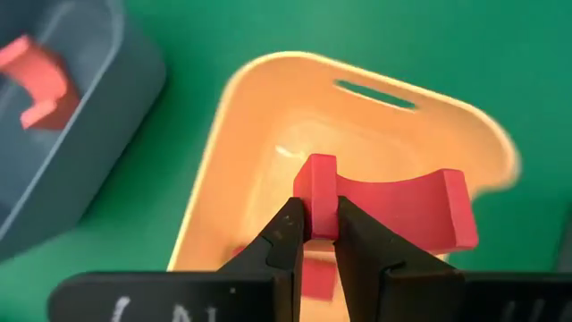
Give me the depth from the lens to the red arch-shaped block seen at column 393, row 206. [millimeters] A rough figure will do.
111mm

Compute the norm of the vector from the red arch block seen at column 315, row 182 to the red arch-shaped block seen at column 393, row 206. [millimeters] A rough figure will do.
37mm

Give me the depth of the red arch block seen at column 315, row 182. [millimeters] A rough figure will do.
95mm

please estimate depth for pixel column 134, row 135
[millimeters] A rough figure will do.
230mm

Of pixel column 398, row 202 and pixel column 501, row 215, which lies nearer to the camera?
Pixel column 398, row 202

